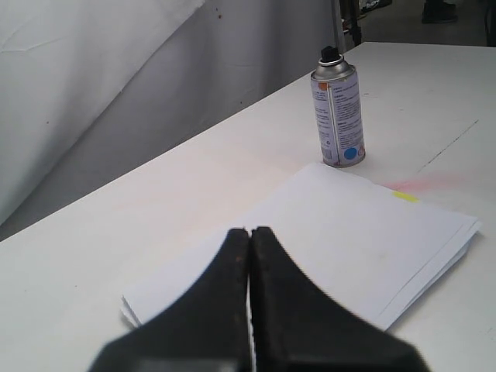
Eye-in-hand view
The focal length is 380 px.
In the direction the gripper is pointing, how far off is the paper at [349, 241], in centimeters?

Roughly 25.5 centimeters.

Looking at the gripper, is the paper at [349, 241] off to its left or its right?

Right.

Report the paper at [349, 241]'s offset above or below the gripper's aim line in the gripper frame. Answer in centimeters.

Down by 14.4 centimeters.

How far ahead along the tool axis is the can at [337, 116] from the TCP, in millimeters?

Roughly 387 millimeters.

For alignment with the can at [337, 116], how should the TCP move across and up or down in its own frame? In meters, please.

Right by 0.116 meters, down by 0.039 meters.

